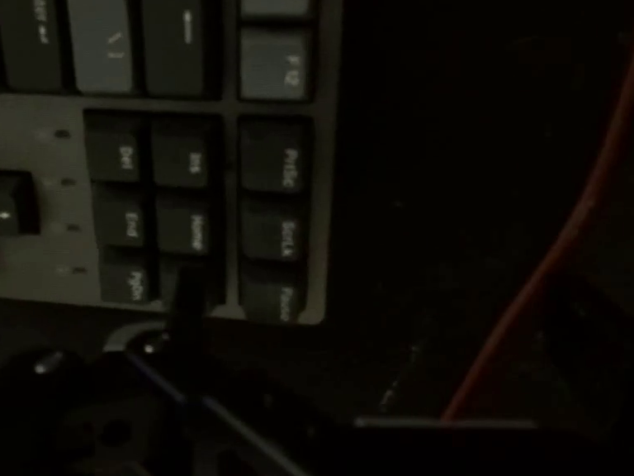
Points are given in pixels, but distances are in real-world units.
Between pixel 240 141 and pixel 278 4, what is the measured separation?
33 mm

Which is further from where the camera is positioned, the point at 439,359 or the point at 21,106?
the point at 439,359

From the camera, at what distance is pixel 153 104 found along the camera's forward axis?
0.488 feet

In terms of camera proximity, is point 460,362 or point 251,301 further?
point 460,362

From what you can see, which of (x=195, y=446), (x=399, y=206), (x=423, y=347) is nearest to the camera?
(x=195, y=446)

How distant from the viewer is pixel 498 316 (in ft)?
0.657

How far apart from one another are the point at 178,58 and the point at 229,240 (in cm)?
5.1

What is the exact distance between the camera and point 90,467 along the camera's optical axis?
0.111m

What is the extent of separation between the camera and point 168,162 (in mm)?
144

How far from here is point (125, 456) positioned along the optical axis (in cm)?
11.6

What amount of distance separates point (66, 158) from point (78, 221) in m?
0.019

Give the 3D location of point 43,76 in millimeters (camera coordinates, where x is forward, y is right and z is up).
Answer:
(141, -66, 39)

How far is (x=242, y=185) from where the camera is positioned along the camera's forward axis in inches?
5.92

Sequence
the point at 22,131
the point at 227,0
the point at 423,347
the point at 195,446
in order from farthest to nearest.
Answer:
1. the point at 423,347
2. the point at 22,131
3. the point at 227,0
4. the point at 195,446

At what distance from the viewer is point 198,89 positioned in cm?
13.5

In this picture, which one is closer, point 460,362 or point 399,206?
point 399,206

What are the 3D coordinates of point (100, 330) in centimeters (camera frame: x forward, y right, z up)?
(20.9, -7.6, -3.3)

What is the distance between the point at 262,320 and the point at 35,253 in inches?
2.82

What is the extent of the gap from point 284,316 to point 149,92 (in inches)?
2.58

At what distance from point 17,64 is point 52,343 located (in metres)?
0.109

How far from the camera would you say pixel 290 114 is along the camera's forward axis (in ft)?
0.481

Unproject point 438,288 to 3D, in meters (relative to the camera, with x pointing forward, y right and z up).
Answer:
(0.196, 0.038, -0.016)

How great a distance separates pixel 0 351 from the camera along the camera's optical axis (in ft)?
0.703
